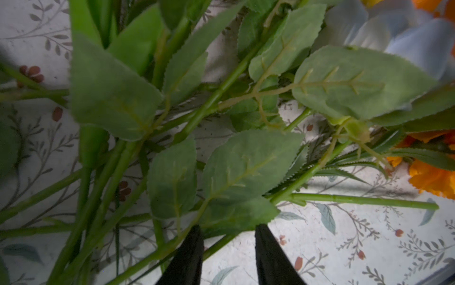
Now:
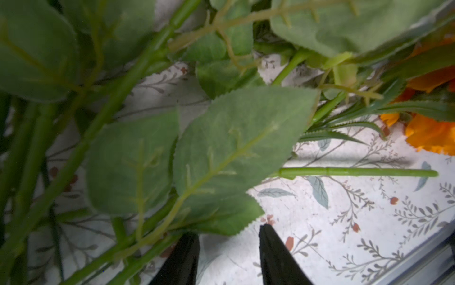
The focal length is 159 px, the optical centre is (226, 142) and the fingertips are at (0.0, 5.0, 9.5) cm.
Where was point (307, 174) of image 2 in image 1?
[316, 201]
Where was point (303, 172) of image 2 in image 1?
[312, 198]
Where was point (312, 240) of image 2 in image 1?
[319, 262]
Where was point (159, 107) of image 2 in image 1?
[197, 138]
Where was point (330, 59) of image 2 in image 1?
[336, 118]
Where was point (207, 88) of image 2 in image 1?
[237, 126]
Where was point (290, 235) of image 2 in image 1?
[299, 256]
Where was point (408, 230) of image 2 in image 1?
[414, 262]
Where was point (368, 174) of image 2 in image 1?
[371, 203]
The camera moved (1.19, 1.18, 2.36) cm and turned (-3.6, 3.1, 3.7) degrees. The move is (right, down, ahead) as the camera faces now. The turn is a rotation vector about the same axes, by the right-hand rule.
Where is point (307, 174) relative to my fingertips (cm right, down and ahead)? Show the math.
Match in image 1: (316, 201)
Lens distortion: small, but non-square pixels can throw off triangulation
Depth by eye: about 11.4 cm
Right of the camera = (x - centre x) * depth / focal length = (307 - 226) * 11.4 / 159 = 5.8 cm
Down from the camera = (y - centre y) * depth / focal length = (174 - 142) * 11.4 / 159 = 2.3 cm
From the fingertips = (right, down, depth) - fingertips = (5.8, 2.3, 11.4) - (0.0, 5.0, 9.5) = (5.8, -2.7, 1.9) cm
Would closing now pinch that exact spot? no
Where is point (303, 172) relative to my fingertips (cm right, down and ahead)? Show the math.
Match in image 1: (312, 198)
Lens distortion: small, but non-square pixels can throw off triangulation
Depth by eye: about 11.2 cm
Right of the camera = (x - centre x) * depth / focal length = (303 - 226) * 11.2 / 159 = 5.4 cm
Down from the camera = (y - centre y) * depth / focal length = (172 - 142) * 11.2 / 159 = 2.1 cm
From the fingertips = (right, down, depth) - fingertips = (5.4, 2.1, 11.2) - (0.0, 5.0, 9.5) = (5.4, -2.9, 1.7) cm
Would closing now pinch that exact spot? no
